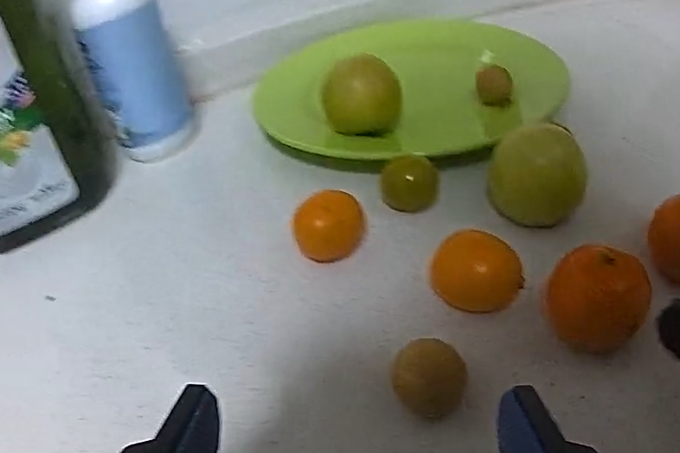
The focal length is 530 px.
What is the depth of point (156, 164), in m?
0.355
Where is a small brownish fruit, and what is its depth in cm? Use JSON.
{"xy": [427, 378], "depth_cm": 17.5}
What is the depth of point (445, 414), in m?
0.186
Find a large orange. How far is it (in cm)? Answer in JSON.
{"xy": [596, 298], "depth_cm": 17.6}
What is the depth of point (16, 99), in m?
0.254
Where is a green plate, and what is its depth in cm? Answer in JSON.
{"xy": [434, 65], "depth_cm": 39.0}
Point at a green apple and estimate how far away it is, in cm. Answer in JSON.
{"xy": [361, 92], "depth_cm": 29.5}
